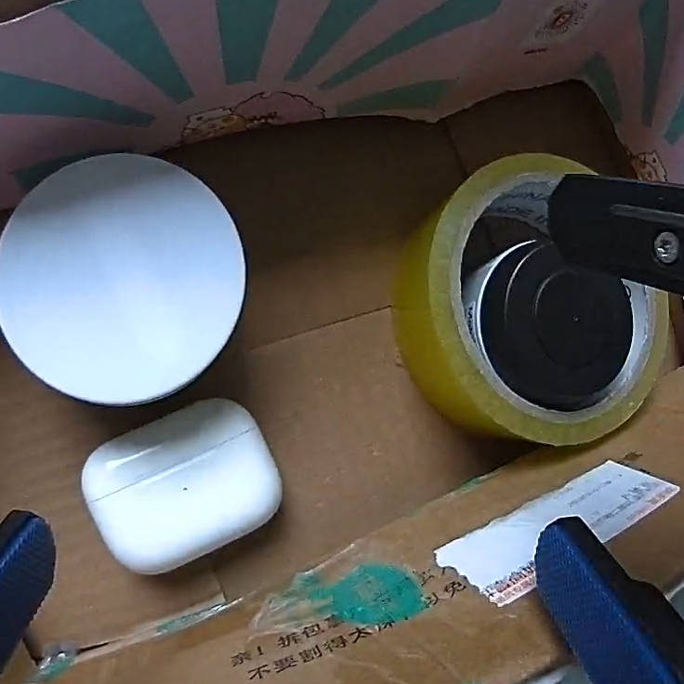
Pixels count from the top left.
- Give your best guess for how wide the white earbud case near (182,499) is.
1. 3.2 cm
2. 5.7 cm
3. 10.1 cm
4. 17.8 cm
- 2. 5.7 cm
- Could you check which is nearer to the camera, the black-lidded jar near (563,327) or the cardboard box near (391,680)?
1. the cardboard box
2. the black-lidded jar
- 1. the cardboard box
